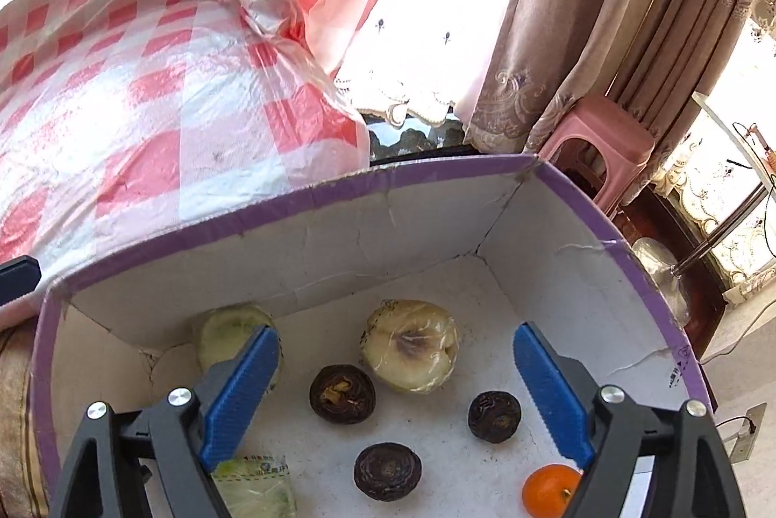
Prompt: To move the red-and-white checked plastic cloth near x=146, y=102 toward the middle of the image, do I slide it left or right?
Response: right

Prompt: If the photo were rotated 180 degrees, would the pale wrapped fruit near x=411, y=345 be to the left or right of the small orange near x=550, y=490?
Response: right

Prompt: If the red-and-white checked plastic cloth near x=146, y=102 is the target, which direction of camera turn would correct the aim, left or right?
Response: left

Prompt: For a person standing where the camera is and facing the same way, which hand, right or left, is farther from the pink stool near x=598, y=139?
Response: left

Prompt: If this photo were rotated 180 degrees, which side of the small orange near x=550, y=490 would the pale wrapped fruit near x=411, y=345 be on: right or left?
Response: right

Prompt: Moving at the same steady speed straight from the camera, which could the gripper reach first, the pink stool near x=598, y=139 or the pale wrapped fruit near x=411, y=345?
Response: the pale wrapped fruit

